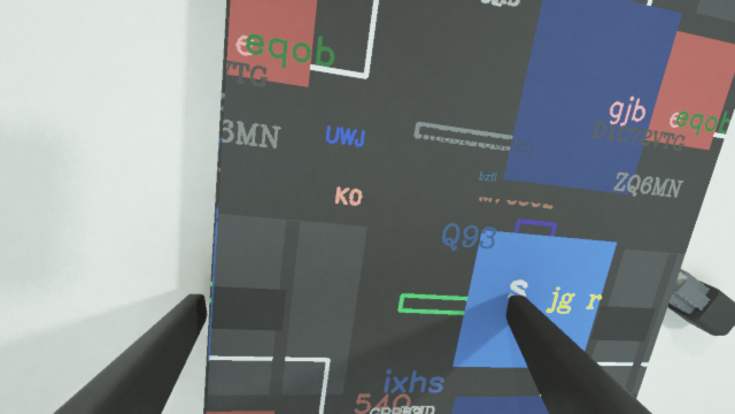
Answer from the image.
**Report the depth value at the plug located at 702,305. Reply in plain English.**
Estimated at 143 mm.

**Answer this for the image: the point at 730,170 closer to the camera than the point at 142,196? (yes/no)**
No.

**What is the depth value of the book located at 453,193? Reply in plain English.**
106 mm from the camera.

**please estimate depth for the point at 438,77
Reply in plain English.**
Roughly 98 mm.

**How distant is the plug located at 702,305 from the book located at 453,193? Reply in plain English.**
About 113 mm, straight-line.

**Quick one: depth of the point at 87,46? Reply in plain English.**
101 mm or so.

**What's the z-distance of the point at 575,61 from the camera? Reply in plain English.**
Roughly 103 mm.

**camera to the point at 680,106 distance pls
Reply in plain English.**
About 112 mm from the camera.

